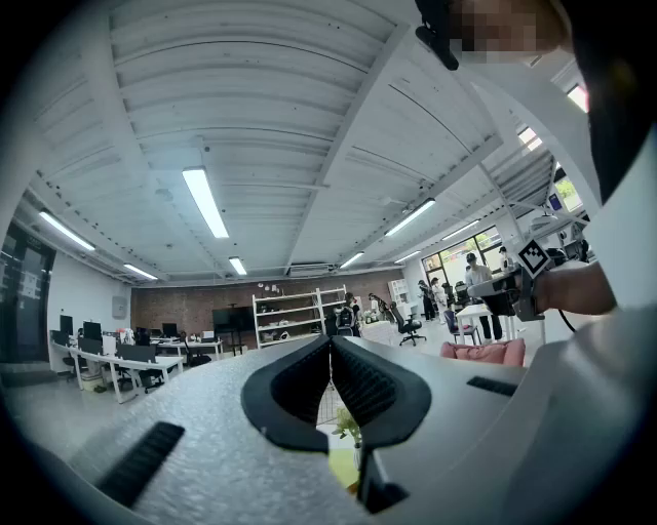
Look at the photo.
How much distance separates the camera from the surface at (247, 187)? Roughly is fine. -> About 176 cm.
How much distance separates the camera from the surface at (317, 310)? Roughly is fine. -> About 506 cm.
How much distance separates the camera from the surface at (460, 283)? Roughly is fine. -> About 473 cm.
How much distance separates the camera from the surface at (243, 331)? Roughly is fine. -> About 408 cm.
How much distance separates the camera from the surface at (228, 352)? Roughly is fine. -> About 386 cm.
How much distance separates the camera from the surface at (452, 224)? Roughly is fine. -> About 365 cm.
